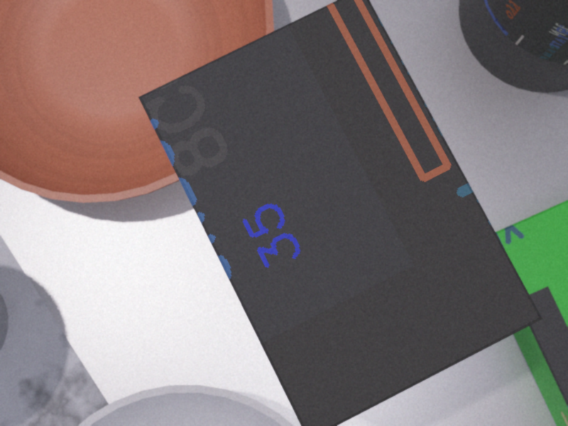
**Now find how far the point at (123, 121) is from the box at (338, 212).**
The distance is about 18.7 centimeters.

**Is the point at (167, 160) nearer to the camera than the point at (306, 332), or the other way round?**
The point at (306, 332).

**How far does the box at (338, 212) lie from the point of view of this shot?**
19.5 centimeters.

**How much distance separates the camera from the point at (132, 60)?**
Looks like 36.1 centimeters.

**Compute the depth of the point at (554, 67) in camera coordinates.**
The depth is 32.8 centimeters.

